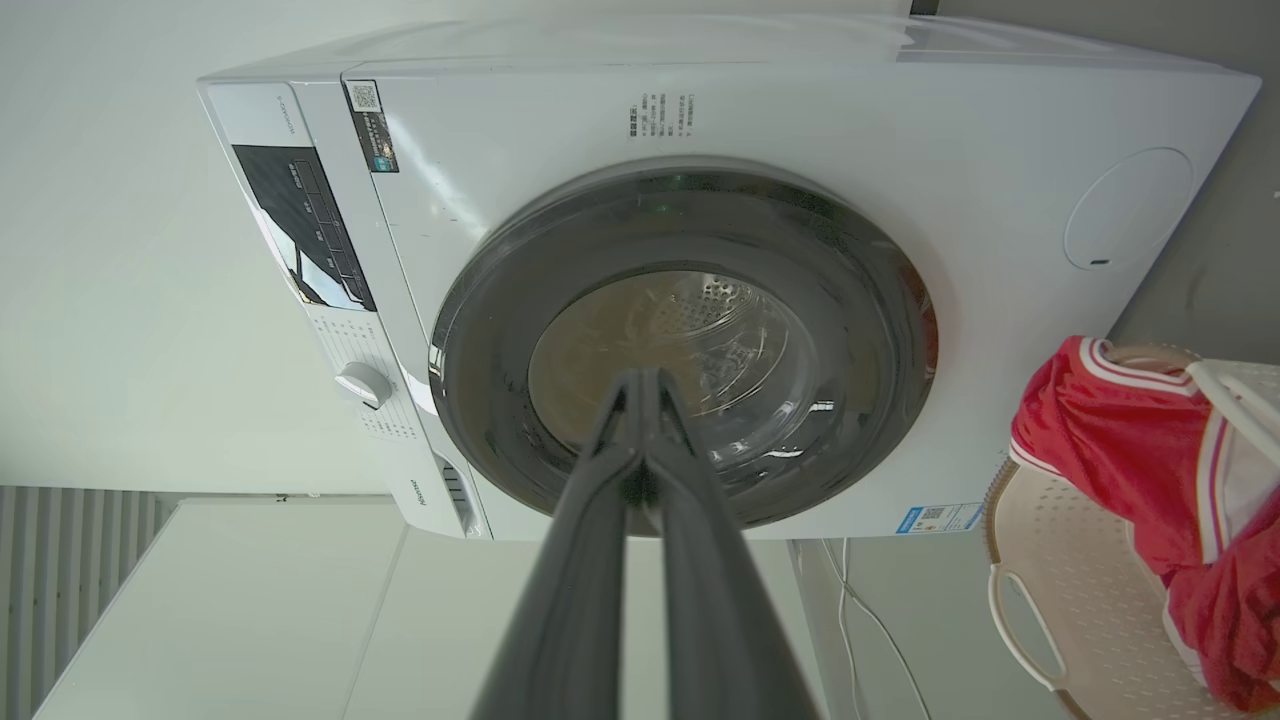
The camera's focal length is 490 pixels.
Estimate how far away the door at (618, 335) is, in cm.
44.1
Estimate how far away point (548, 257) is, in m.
0.388
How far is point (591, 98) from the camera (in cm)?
35.5
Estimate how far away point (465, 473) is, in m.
0.623
